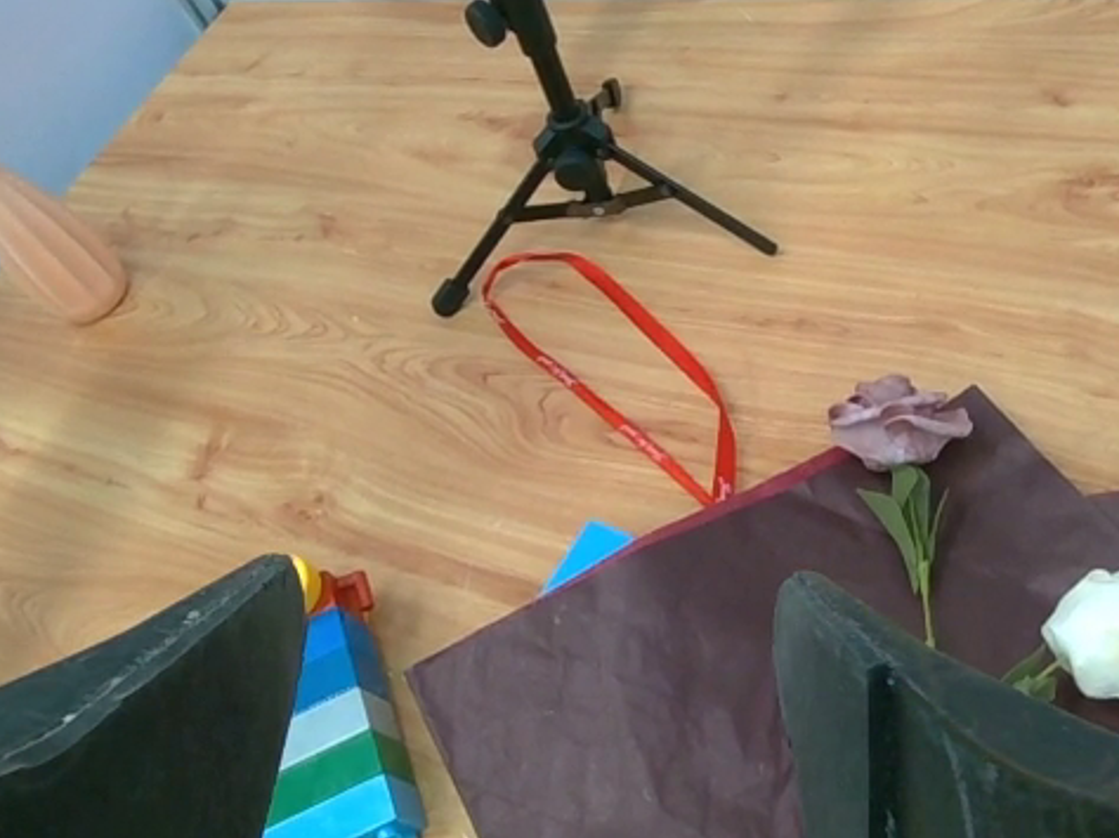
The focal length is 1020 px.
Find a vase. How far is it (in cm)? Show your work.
Pixel: (46, 246)
Opposite edges: (4, 268), (60, 201)
Span in the image = √((60 - 4)² + (268 - 201)²) = 87 px
True span ≈ 5.5 cm
Depth = focal length · true span / span in the image = 1020 · 5.5 / 87 = 64.5 cm
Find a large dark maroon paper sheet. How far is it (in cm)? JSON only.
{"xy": [603, 706], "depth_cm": 39.8}
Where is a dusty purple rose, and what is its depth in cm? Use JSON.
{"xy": [895, 423], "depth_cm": 40.8}
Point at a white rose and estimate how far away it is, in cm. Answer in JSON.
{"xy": [1110, 629], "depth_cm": 33.5}
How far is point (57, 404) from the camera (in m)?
0.655
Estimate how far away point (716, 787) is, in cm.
37.7
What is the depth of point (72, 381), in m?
0.664
